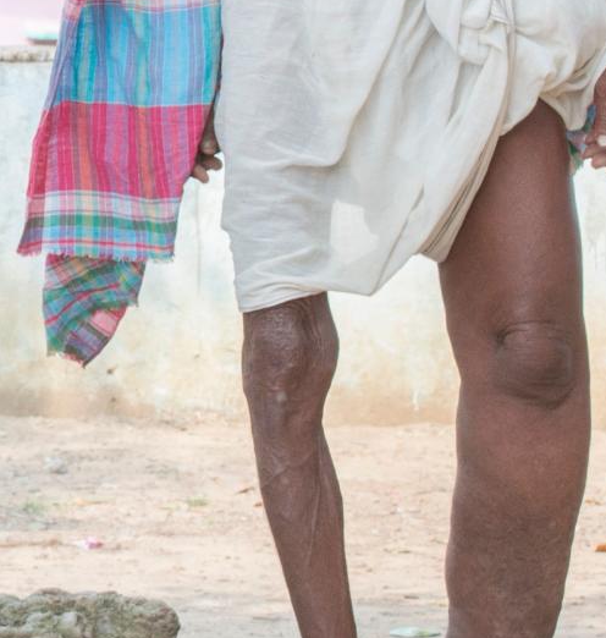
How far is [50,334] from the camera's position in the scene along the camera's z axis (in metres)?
3.00

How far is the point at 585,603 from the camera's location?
5043 mm

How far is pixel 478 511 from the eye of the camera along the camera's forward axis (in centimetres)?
271

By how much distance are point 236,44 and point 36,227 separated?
446mm

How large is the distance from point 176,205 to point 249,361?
328mm

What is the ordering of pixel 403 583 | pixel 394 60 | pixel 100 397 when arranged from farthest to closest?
1. pixel 100 397
2. pixel 403 583
3. pixel 394 60

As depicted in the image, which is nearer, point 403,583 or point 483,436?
point 483,436

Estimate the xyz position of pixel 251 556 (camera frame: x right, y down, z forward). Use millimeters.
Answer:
(-154, 708, 5764)

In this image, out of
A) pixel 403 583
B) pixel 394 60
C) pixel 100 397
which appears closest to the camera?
pixel 394 60

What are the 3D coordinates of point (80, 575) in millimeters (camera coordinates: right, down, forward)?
(-610, 700, 5306)

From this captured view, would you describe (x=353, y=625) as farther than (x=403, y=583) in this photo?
No

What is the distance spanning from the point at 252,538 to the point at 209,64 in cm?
342

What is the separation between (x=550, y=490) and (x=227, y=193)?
62 cm

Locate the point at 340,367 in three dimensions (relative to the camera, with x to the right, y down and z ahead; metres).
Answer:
(0.15, 0.19, 7.61)

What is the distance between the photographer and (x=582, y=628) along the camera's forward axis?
469 cm

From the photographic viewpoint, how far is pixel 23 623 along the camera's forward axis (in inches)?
129

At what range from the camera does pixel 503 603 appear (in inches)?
107

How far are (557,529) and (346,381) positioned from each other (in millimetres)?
4927

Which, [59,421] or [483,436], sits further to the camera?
[59,421]

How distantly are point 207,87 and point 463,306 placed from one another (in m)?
0.50

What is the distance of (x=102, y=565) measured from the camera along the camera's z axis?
18.0 ft

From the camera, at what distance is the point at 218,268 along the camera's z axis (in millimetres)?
7700

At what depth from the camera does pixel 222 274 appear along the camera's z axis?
7.69m
